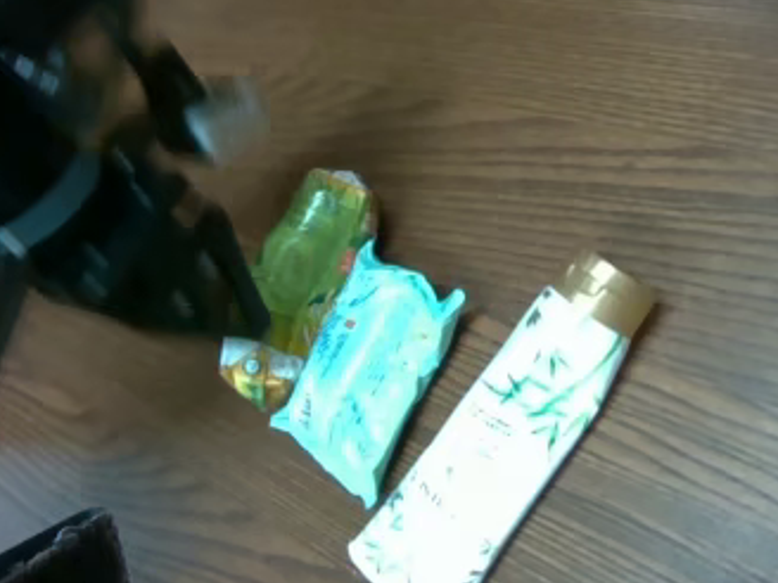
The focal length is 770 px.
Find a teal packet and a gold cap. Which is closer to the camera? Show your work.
Teal packet: pixel (390, 325), depth ≈ 43.1 cm
Gold cap: pixel (610, 297), depth ≈ 36.6 cm
Compare the depths: 36.6 < 43.1
Closer to the camera: gold cap
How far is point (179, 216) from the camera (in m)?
0.340
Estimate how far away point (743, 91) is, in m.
0.409
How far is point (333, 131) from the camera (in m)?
0.535
